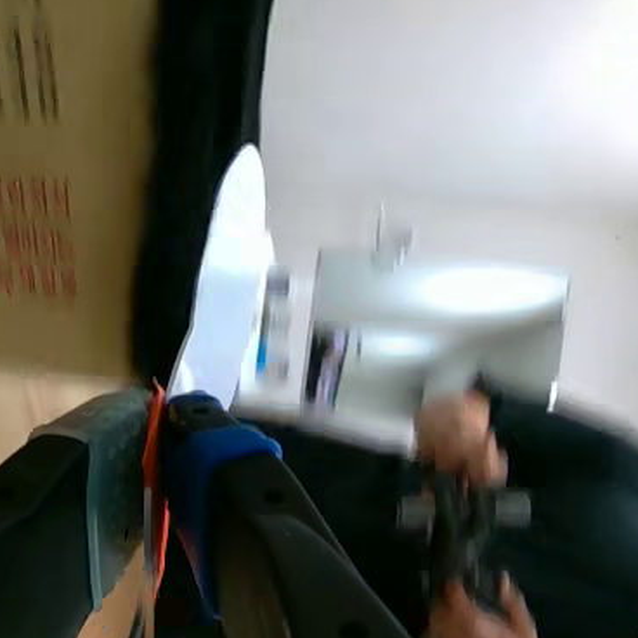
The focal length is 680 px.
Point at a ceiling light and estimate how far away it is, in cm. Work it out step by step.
Pixel: (493, 290)
Opposite edges: (411, 290), (566, 290)
Apparent size = 566 - 411 = 155 px
True size ≈ 56.0 cm
Depth = focal length × true size / apparent size = 680 × 56.0 / 155 = 245.7 cm
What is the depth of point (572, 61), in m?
1.528
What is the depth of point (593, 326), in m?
2.395
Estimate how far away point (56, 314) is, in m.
0.138
